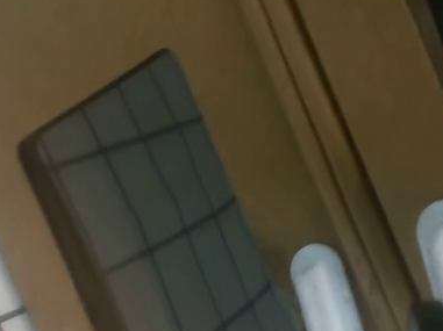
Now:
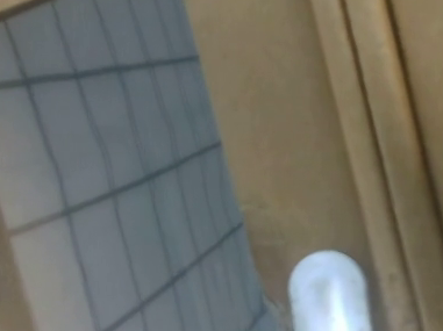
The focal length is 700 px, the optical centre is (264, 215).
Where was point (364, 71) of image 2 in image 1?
[310, 113]
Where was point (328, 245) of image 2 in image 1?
[311, 240]
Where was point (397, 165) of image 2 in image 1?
[344, 175]
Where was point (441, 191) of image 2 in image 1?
[376, 188]
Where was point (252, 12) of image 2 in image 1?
[233, 84]
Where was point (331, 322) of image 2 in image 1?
[321, 295]
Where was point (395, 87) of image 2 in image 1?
[332, 121]
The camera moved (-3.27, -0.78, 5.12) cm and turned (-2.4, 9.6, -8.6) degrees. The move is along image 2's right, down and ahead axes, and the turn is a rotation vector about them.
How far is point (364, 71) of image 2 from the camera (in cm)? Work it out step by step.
In image 1: (310, 113)
Lens distortion: small
Corrected for the turn = (310, 113) rotated by (2.4, -9.6, 8.6) degrees = (210, 82)
Disparity in x = 210 − 364 = -154 px
Pixels from centre = 210 − 264 = -54 px
Depth = (focal length × move right − pixels from centre × move ahead) / disparity = (700 × (-3.27) − (-54) × 5.12) / (-154) = (-2289 − (-276.48)) / (-154) = -2012.52 / (-154) = 13.1 cm
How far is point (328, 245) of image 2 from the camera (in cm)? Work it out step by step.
In image 1: (311, 240)
Lens distortion: small
Corrected for the turn = (311, 240) rotated by (2.4, -9.6, 8.6) degrees = (192, 209)
Disparity in x = 192 − 328 = -136 px
Pixels from centre = 192 − 264 = -72 px
Depth = (focal length × move right − pixels from centre × move ahead) / disparity = (700 × (-3.27) − (-72) × 5.12) / (-136) = (-2289 − (-368.64)) / (-136) = -1920.36 / (-136) = 14.1 cm
